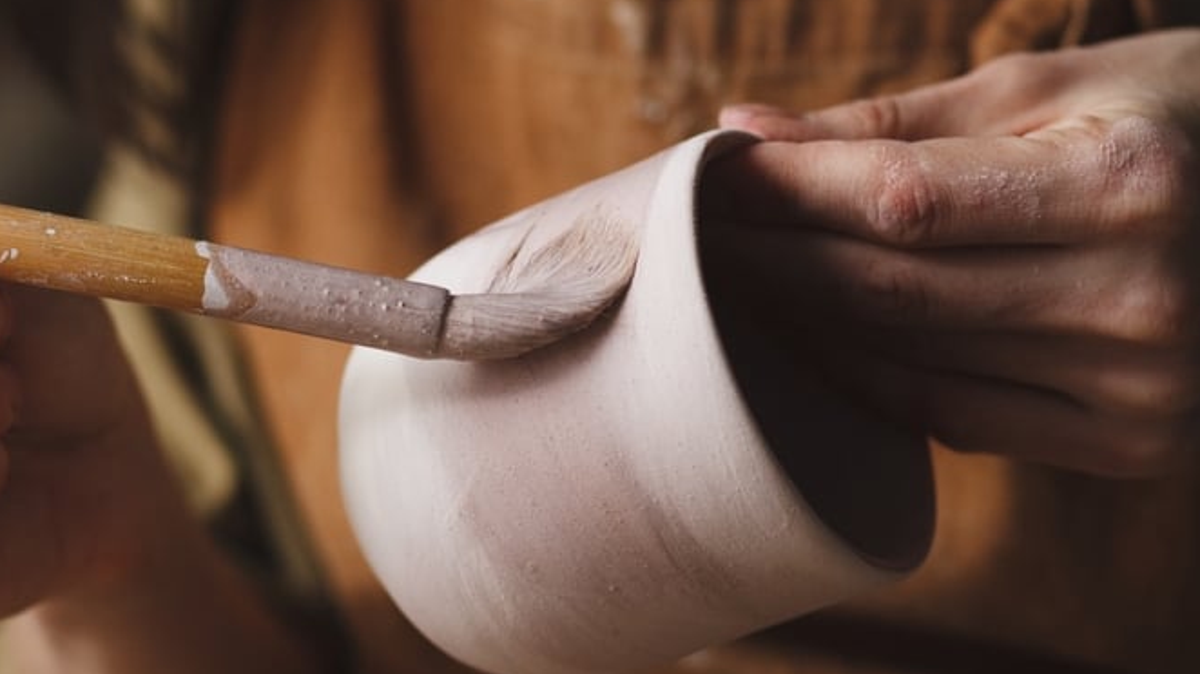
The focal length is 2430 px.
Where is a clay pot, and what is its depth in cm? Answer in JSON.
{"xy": [619, 464], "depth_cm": 39.3}
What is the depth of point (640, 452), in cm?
39.0
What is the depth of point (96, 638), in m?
0.549
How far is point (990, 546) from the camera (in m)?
0.521
